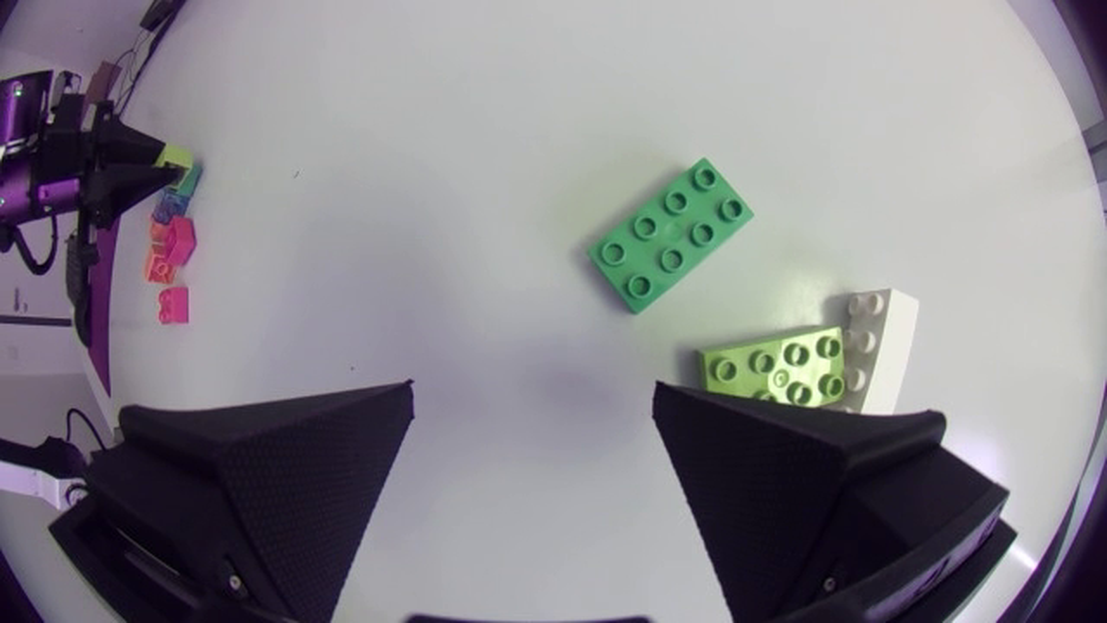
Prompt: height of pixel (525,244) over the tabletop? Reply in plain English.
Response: Pixel (525,244) is 0mm above the tabletop.

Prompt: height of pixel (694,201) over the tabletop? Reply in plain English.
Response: Pixel (694,201) is 18mm above the tabletop.

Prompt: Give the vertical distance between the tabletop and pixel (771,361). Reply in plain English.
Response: Pixel (771,361) is 20mm above the tabletop.

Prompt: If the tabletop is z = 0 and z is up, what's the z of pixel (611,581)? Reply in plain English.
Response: Measured up from the tabletop, pixel (611,581) is at 0mm.

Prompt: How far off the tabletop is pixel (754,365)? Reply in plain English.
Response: Pixel (754,365) is 22mm above the tabletop.

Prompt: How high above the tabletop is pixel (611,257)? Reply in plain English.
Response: Pixel (611,257) is 19mm above the tabletop.

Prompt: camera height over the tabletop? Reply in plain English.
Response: The camera is 167mm above the tabletop.

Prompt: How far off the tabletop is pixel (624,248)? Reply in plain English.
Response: Relative to the tabletop, the height of pixel (624,248) is 22mm.

